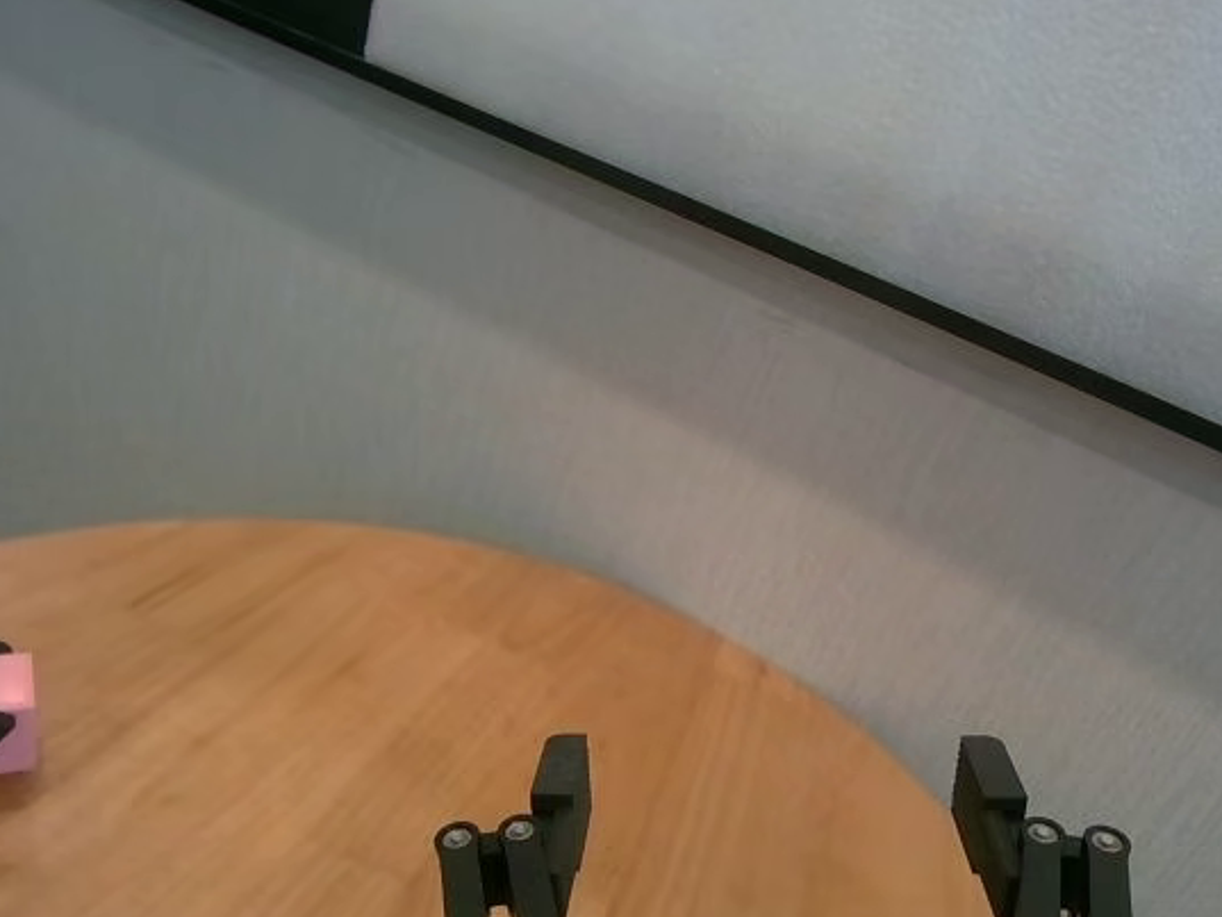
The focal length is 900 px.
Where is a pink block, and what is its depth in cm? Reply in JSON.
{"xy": [10, 672], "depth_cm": 31.5}
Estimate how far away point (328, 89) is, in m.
0.613
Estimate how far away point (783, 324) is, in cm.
51.9
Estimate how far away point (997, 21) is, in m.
0.415
